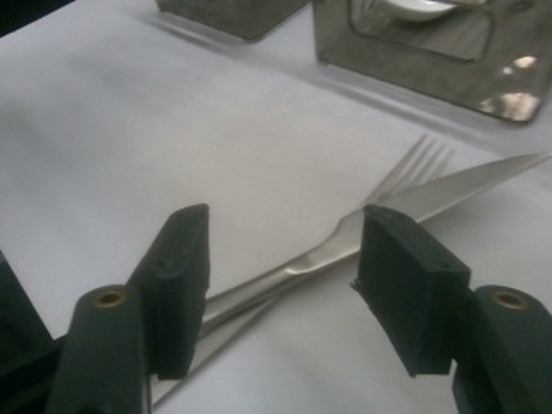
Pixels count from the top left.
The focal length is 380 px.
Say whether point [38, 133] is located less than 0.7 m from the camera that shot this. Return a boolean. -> true
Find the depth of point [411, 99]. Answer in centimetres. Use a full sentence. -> Looking through the camera, point [411, 99] is about 24.8 cm away.
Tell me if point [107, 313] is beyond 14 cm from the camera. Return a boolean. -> false
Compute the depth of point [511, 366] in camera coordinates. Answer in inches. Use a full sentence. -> Measured from the camera, point [511, 366] is 2.1 in away.
